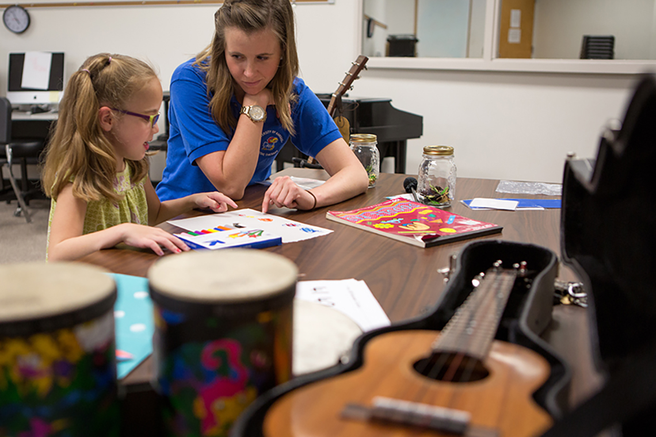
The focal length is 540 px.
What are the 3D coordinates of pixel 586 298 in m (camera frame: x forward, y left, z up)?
(0.79, -0.38, -0.12)

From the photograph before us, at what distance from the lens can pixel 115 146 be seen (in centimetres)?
137

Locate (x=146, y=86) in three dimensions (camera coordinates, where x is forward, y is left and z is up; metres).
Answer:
(1.33, 0.45, 0.33)

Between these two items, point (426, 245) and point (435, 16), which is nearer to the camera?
point (426, 245)

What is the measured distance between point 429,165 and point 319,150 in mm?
406

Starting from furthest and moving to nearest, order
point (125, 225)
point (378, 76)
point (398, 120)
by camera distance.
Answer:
point (378, 76), point (398, 120), point (125, 225)

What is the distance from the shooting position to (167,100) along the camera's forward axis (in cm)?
405

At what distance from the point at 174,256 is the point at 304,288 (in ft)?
1.29

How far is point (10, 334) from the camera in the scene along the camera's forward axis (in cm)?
34

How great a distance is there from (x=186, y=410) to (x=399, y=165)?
128 inches

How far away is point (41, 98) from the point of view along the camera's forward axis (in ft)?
14.9

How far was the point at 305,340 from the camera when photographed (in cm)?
54

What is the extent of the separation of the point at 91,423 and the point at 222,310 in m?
0.12

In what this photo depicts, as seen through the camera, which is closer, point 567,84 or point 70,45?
point 567,84

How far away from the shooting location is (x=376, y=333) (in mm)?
490

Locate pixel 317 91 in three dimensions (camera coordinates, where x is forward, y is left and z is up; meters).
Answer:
(4.34, 0.08, 1.02)

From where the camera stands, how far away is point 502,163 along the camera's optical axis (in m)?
3.95

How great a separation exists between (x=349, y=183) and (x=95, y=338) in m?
1.17

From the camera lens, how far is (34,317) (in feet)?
1.11

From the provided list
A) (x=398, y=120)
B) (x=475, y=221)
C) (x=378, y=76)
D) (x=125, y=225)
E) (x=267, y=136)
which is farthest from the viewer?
(x=378, y=76)

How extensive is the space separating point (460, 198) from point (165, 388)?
1.25 meters

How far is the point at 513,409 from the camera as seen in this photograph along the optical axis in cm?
38

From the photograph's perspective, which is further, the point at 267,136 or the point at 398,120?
the point at 398,120
